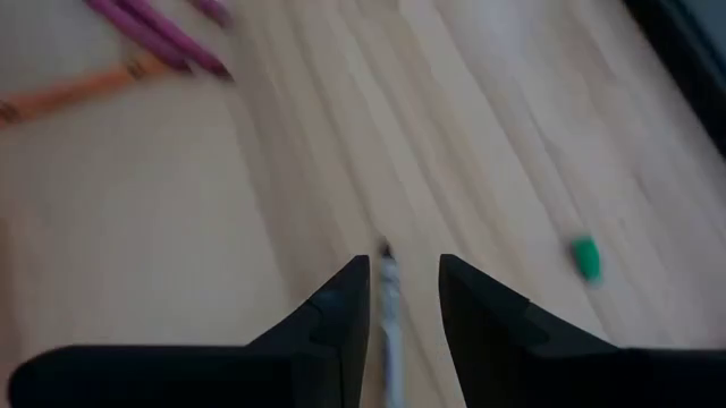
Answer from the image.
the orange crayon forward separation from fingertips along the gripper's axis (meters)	0.088
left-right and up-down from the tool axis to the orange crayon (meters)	0.179 left, 0.038 up
